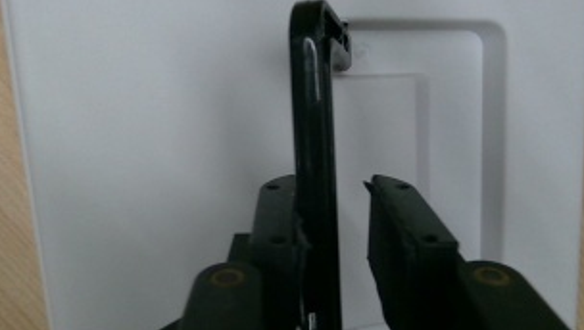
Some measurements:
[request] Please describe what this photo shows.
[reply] Two dark gripper fingers reach in from the bottom of the photo, with a long, glossy black bar between them. The bar lies over a large white panel with a recessed, rounded-corner shape on its right side. A strip of light wood-like surface shows at the left edge.
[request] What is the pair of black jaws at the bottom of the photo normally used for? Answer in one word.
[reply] Gripping
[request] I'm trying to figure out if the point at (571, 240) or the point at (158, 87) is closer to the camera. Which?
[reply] The point at (158, 87)
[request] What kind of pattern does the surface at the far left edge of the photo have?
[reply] Light wood grain
